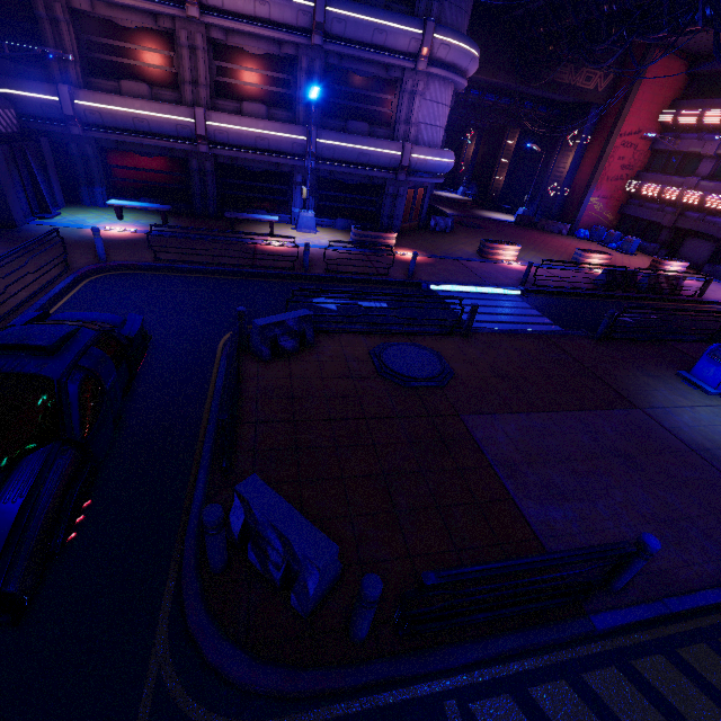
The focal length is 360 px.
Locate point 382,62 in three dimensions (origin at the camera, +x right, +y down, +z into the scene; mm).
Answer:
(1025, -13909, 16828)

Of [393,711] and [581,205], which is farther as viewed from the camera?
[581,205]

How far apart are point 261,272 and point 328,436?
866 cm

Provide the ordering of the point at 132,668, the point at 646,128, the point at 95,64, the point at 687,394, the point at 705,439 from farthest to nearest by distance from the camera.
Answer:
the point at 646,128
the point at 95,64
the point at 687,394
the point at 705,439
the point at 132,668

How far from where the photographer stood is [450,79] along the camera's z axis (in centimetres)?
1817

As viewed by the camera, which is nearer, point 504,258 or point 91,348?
point 91,348

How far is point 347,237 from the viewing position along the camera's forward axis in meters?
19.4

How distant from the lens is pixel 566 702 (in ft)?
13.1

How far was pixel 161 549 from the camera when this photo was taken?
4.74 meters

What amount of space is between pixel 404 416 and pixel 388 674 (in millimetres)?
4272

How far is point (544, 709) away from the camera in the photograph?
3.91 meters

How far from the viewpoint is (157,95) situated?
16031 mm

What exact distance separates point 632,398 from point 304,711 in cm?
987

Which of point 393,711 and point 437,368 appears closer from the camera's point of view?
point 393,711

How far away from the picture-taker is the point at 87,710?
11.2 ft

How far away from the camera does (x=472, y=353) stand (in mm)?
10211

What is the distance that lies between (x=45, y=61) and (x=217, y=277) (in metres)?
12.6

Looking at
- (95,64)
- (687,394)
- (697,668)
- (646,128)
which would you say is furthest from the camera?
(646,128)

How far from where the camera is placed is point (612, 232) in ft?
93.3

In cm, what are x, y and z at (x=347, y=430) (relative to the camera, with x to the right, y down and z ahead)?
(-25, 134, 684)

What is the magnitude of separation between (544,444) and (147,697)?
713 centimetres

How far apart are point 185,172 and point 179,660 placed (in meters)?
20.1

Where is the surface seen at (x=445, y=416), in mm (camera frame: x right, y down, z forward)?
(1800, 1180, 7629)
